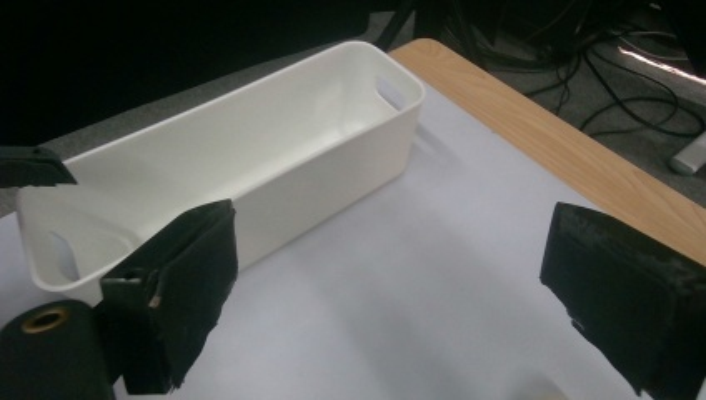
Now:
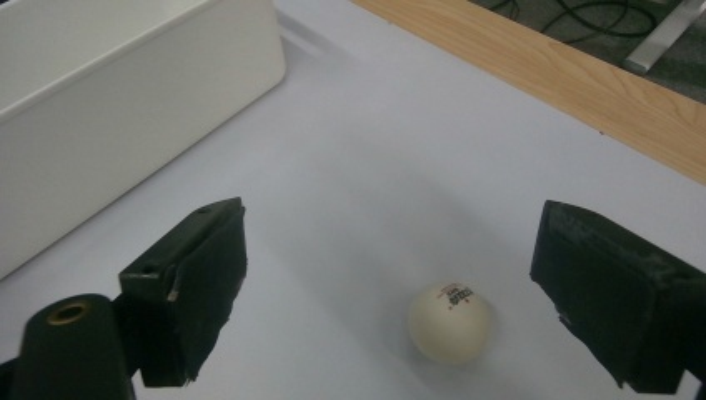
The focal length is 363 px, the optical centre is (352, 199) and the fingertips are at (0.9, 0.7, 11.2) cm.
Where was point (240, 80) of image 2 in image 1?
[376, 175]
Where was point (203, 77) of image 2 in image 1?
[354, 173]
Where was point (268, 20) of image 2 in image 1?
[409, 130]
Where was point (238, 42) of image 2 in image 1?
[387, 149]
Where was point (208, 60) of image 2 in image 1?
[363, 161]
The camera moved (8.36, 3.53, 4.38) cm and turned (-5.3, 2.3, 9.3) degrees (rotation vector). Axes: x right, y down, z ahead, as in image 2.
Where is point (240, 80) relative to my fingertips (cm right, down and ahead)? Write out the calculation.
Match in image 1: (376, 175)
Lens distortion: small
Without the rotation = (376, 175) rotated by (5.3, -2.3, -9.3) degrees = (355, 139)
Parallax in x = 355 - 240 = 115 px
Pixels from centre = 355 - 352 = 3 px
Depth = (focal length · move right - pixels from centre · move ahead) / parallax = (363 · 8.36 - 3 · 4.38) / 115 = (3034.68 - 13.14) / 115 = 3021.54 / 115 = 26.3 cm
Right of the camera = (x - centre x) · depth / focal length = (240 - 352) · 26.3 / 363 = -8.1 cm
Down from the camera = (y - centre y) · depth / focal length = (80 - 199) · 26.3 / 363 = -8.6 cm
From the fingertips = (right, down, depth) - fingertips = (-8.1, -8.6, 26.3) - (0.9, 0.7, 11.2) = (-9.0, -9.3, 15.1) cm
Between the fingers? no
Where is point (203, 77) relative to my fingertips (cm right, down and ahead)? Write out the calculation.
Match in image 1: (354, 173)
Lens distortion: small
Without the rotation = (354, 173) rotated by (5.3, -2.3, -9.3) degrees = (332, 140)
Parallax in x = 332 - 203 = 129 px
Pixels from centre = 332 - 352 = -20 px
Depth = (focal length · move right - pixels from centre · move ahead) / parallax = (363 · 8.36 - (-20) · 4.38) / 129 = (3034.68 - (-87.6)) / 129 = 3122.28 / 129 = 24.2 cm
Right of the camera = (x - centre x) · depth / focal length = (203 - 352) · 24.2 / 363 = -9.9 cm
Down from the camera = (y - centre y) · depth / focal length = (77 - 199) · 24.2 / 363 = -8.1 cm
From the fingertips = (right, down, depth) - fingertips = (-9.9, -8.1, 24.2) - (0.9, 0.7, 11.2) = (-10.8, -8.8, 13.0) cm
Between the fingers? no
